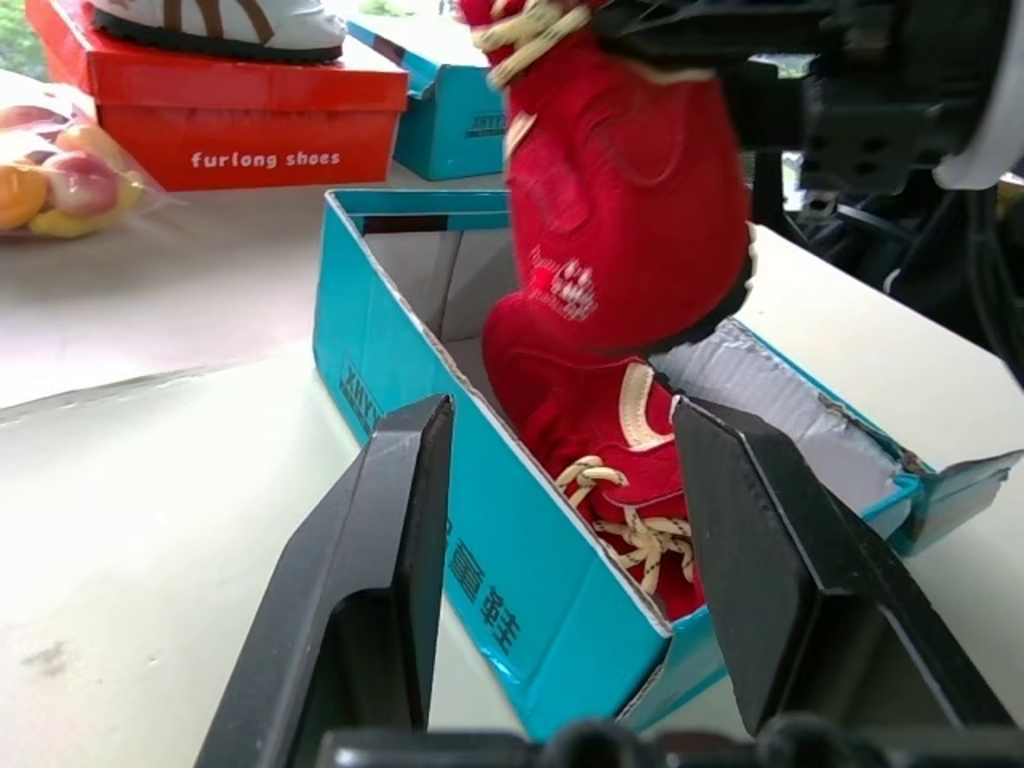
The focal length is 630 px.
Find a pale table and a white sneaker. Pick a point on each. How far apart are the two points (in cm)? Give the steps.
Pale table: at (144, 528), depth ≈ 21.9 cm
White sneaker: at (224, 24), depth ≈ 38.7 cm
Difference across the image ≈ 27.9 cm
Depth difference = 38.7 - 21.9 = 16.8 cm
Straight-line distance = sqrt(difference across the image^2 + depth difference^2) = sqrt(27.9^2 + 16.8^2) = 32.6 cm
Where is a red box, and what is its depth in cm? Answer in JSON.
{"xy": [242, 122], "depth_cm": 41.2}
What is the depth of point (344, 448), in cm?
27.0
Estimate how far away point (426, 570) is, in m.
0.072
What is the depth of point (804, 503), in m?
0.068
